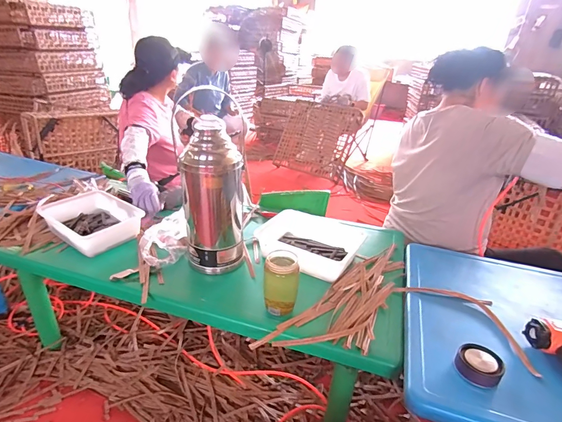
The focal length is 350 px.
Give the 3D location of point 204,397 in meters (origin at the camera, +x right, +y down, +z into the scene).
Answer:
(-0.238, 0.578, 1.057)

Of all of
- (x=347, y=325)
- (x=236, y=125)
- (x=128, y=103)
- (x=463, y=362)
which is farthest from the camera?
(x=236, y=125)

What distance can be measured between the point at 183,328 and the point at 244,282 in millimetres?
557

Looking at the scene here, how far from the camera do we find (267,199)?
4.306 ft

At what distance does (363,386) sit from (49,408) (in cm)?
98.1

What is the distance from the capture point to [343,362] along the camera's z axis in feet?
2.300

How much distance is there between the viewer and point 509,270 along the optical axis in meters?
0.990

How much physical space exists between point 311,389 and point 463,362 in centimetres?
62.6

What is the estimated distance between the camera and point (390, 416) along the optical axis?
109.3 centimetres

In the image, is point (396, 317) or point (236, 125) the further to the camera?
point (236, 125)

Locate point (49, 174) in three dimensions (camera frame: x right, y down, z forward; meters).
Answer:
(-0.927, -0.144, 1.384)

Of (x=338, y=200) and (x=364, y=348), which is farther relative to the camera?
(x=338, y=200)

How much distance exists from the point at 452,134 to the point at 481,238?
372mm

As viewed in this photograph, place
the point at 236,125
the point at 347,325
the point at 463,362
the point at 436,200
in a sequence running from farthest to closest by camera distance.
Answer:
the point at 236,125
the point at 436,200
the point at 347,325
the point at 463,362

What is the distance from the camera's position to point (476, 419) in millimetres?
571

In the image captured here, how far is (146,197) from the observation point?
3.562ft

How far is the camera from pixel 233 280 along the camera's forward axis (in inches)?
35.62

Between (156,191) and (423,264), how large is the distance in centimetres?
83.6

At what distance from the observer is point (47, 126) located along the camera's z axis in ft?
5.586

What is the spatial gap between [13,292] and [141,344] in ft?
2.058

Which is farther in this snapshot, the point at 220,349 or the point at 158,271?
the point at 220,349

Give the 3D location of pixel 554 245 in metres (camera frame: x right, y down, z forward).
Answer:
(1.131, 0.148, 1.490)

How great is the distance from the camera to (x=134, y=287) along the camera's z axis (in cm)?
83.0
